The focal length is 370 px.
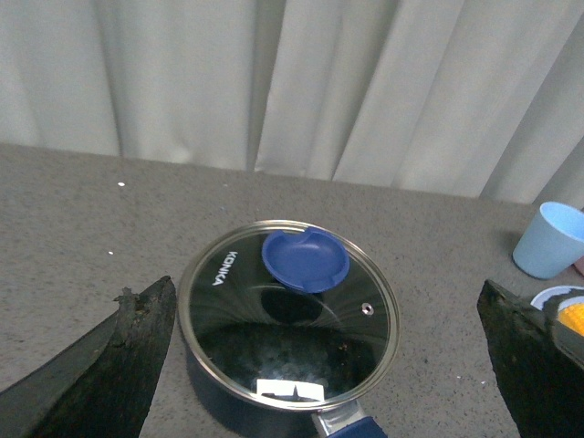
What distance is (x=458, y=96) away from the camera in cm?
50.3

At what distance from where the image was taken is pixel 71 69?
44.4 centimetres

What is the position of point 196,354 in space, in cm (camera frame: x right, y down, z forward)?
(-6.1, 8.3, 23.2)

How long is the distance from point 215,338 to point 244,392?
0.04 metres

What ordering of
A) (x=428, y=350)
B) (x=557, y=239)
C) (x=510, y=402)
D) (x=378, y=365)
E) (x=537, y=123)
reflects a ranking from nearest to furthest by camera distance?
(x=510, y=402)
(x=378, y=365)
(x=428, y=350)
(x=557, y=239)
(x=537, y=123)

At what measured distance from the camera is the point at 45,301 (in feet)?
1.11

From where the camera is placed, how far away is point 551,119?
0.55 metres

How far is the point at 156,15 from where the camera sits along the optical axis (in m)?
0.42

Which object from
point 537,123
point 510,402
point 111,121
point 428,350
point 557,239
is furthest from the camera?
point 537,123

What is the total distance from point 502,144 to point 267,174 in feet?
1.21

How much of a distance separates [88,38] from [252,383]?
43.1cm

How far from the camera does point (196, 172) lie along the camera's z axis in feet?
1.76

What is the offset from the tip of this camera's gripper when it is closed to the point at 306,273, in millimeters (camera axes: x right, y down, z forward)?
(0, 14, 144)

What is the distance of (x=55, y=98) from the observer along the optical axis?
46.6 cm

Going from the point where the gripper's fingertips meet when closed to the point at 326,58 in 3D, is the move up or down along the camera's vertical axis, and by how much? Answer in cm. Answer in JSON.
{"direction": "up", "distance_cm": 22.4}

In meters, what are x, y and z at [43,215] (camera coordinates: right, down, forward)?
(-0.289, -0.010, 0.420)

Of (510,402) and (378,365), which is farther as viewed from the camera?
(378,365)

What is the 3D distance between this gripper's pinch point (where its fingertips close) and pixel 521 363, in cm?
4.8

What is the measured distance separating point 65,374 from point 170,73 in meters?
0.47

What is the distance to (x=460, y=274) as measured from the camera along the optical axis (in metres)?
0.48

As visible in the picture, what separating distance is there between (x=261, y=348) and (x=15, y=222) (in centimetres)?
34.3

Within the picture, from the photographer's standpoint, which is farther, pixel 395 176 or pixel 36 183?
pixel 395 176

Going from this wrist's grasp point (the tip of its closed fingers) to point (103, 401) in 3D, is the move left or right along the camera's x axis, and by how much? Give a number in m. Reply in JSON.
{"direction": "left", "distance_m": 0.046}

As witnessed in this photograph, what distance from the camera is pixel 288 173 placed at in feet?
1.87

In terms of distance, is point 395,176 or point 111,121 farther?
point 395,176

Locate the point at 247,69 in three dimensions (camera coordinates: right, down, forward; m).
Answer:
(-0.054, -0.192, 0.450)

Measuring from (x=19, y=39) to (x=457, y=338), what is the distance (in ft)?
1.98
